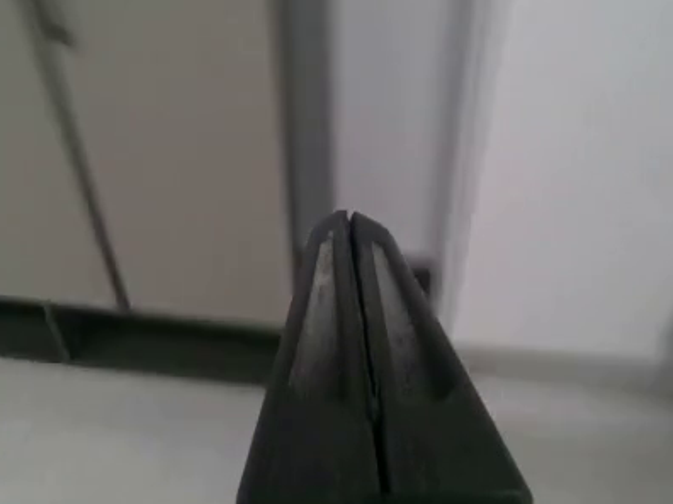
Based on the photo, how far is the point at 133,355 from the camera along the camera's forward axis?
92.8 cm

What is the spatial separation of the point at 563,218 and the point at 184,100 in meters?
0.447

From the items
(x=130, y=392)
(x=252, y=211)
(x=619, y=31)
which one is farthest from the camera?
(x=130, y=392)

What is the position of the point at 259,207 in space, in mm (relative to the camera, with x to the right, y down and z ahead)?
(-97, -55, 678)

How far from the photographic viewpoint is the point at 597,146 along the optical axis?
58.8cm

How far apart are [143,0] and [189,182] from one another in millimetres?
210

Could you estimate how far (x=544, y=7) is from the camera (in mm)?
512

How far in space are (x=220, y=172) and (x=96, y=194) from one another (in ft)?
0.583

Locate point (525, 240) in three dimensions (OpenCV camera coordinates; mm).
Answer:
(223, -14, 668)

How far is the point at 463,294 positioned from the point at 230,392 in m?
0.419

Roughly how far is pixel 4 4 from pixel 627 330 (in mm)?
835

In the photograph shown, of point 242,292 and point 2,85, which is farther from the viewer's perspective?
point 242,292

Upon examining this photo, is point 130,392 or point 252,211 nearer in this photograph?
point 252,211

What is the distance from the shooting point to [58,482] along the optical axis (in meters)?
0.790

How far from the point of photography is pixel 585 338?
0.756 m

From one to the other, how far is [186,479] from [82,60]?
586 mm

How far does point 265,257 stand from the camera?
0.725 meters

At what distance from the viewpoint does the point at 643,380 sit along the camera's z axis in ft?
2.930

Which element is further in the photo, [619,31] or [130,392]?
[130,392]

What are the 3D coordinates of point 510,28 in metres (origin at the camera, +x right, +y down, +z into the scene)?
(0.162, -0.210, 0.526)

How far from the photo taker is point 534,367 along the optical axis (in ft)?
2.993

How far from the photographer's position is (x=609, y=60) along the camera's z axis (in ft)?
1.754

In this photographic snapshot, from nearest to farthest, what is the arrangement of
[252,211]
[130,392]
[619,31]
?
[619,31]
[252,211]
[130,392]
